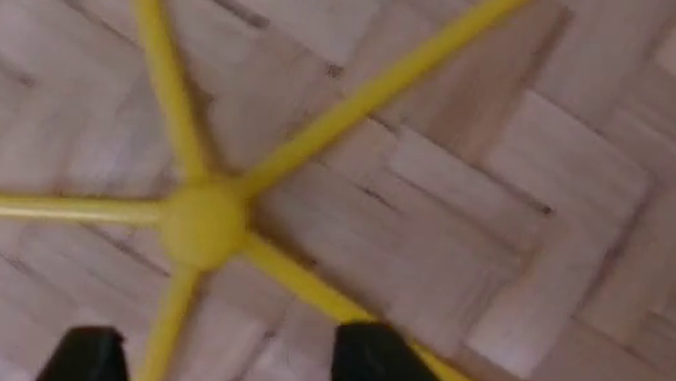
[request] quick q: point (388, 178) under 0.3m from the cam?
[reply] yes
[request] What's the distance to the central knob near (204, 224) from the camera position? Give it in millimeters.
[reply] 197mm
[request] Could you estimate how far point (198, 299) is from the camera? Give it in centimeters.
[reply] 20.7cm
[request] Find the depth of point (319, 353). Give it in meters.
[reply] 0.210m
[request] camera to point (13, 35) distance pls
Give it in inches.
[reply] 8.0in
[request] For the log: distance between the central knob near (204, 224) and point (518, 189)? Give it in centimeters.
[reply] 5.5cm
